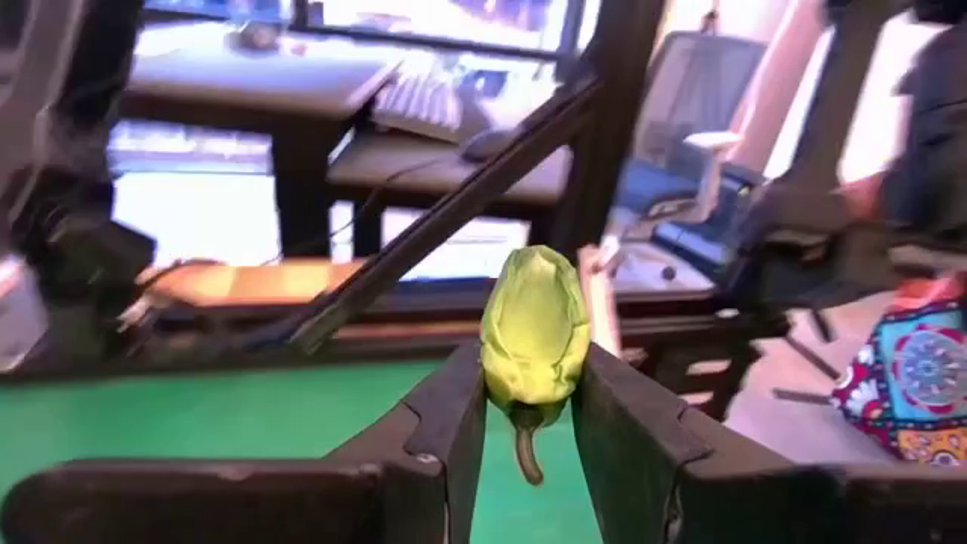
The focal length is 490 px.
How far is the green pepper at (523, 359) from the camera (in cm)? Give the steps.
True size: about 2.0 cm
Edge pixels: (482, 346), (577, 378)
Size in the image = sqrt((577 - 482)^2 + (378 - 346)^2) = 100 px
Depth = focal length * true size / size in the image = 490 * 2.0 / 100 = 9.8 cm
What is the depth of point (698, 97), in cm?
199.5
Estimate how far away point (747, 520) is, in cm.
4.6
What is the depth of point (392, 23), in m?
3.12
